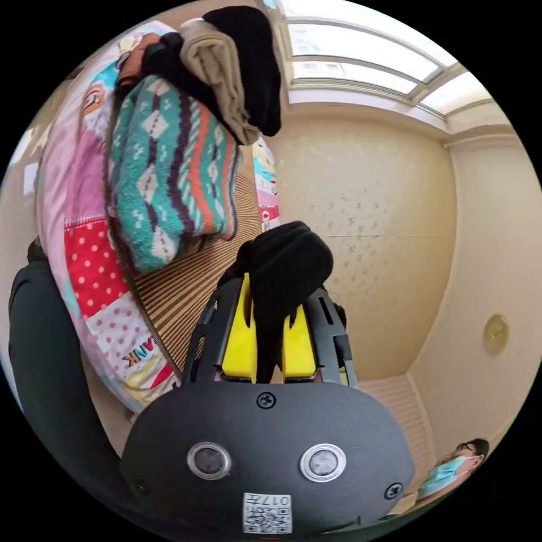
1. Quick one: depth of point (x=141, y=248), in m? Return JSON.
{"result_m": 0.164}
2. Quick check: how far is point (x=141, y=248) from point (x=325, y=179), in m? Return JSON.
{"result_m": 1.958}
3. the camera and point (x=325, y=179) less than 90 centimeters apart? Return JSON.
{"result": false}
